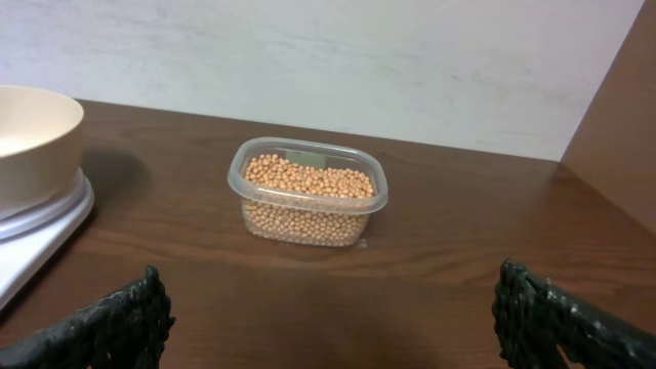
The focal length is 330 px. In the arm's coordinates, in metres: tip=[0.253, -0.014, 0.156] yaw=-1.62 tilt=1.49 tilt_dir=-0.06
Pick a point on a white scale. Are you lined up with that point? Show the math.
White scale: pixel (35, 230)
Going straight down, the gripper lands: below the picture
Offset right in the picture ≈ -0.230 m
Offset up in the picture ≈ 0.156 m
Picture right, in the arm's axes = (cos(yaw), sin(yaw)) = (cos(-1.62), sin(-1.62)) = (-0.049, -0.999)
Picture up, in the arm's axes = (-sin(yaw), cos(yaw)) = (0.999, -0.049)
Move = offset right · picture right + offset up · picture up = -0.230 · (-0.049, -0.999) + 0.156 · (0.999, -0.049) = (0.167, 0.222) m
Goal = tip + move = (0.253, -0.014) + (0.167, 0.222) = (0.420, 0.208) m
Length of the move = √(0.167² + 0.222²) = 0.278 m
Lined up (within 0.02 m)? 0.278 ≥ 0.02, so no
